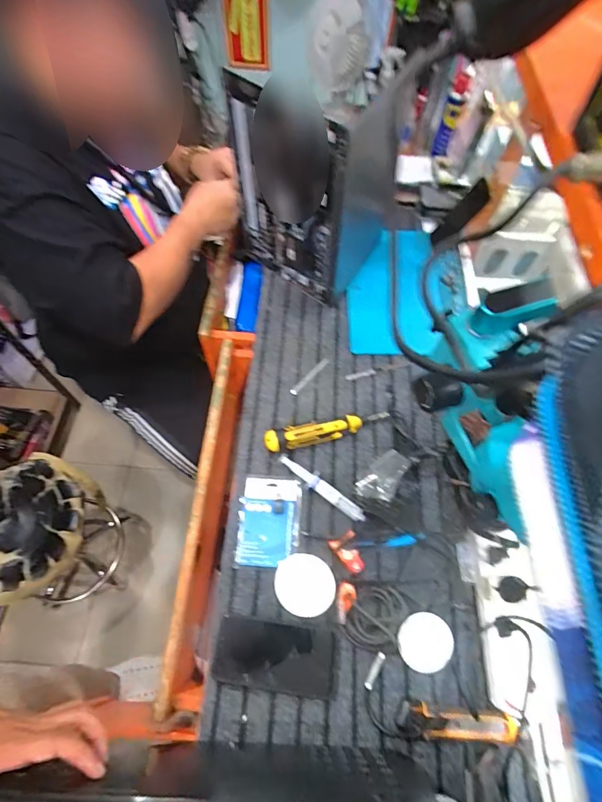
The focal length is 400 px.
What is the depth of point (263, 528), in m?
0.607
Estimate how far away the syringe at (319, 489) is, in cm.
63.8
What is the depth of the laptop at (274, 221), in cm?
71.1
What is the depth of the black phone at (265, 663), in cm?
53.7
